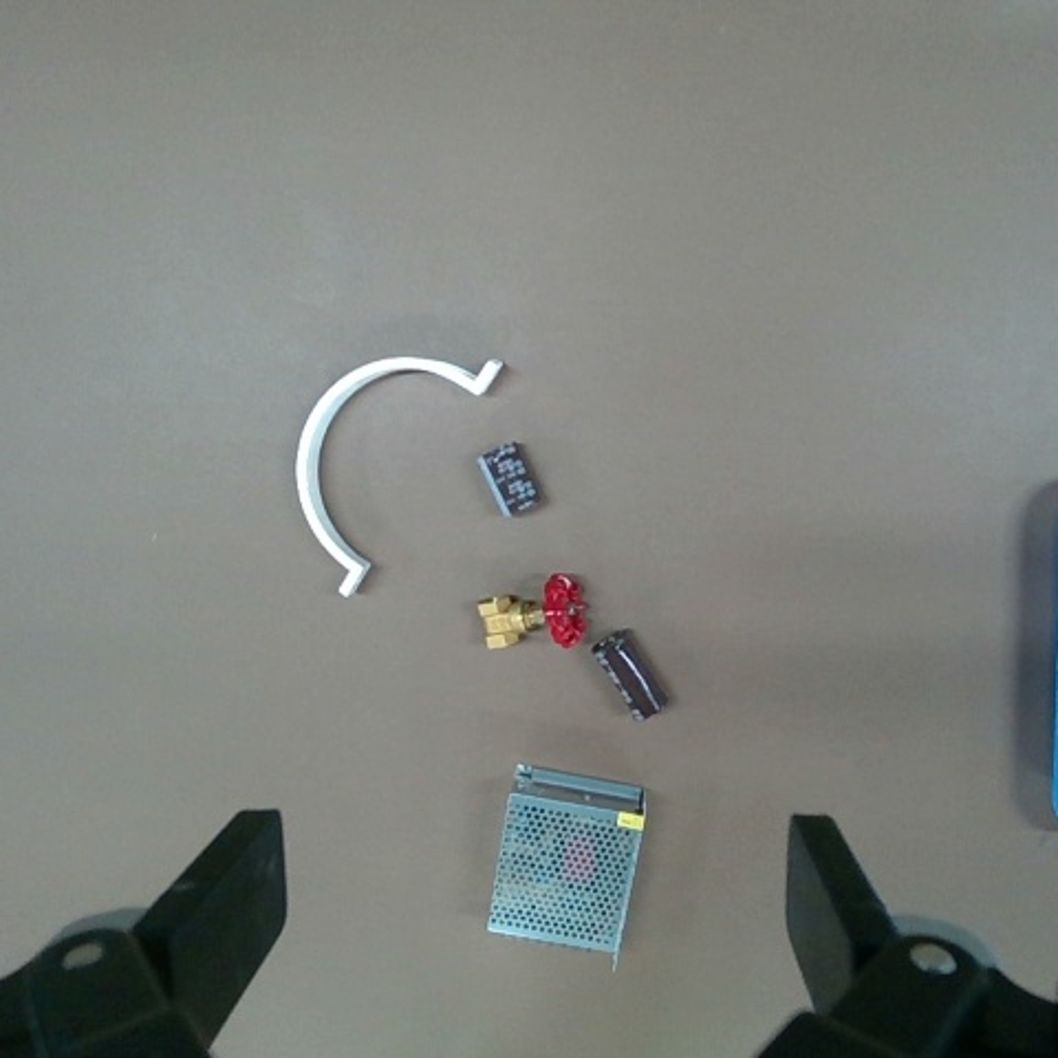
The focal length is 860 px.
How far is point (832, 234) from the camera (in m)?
0.594
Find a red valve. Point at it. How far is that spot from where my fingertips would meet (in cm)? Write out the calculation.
Where the fingertips would meet: at (535, 861), depth ≈ 16.4 cm
Red valve: at (565, 607), depth ≈ 58.7 cm
Ahead = object depth - fingertip depth = 58.7 - 16.4 = 42.3 cm
Right of the fingertips ≈ -0.6 cm
Down from the fingertips ≈ -1.5 cm
Total distance = √(ahead² + right² + down²) = √(42.3² + (-0.6)² + (-1.5)²) = 42.3 cm
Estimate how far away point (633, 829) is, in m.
0.609
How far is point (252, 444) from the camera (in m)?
0.623
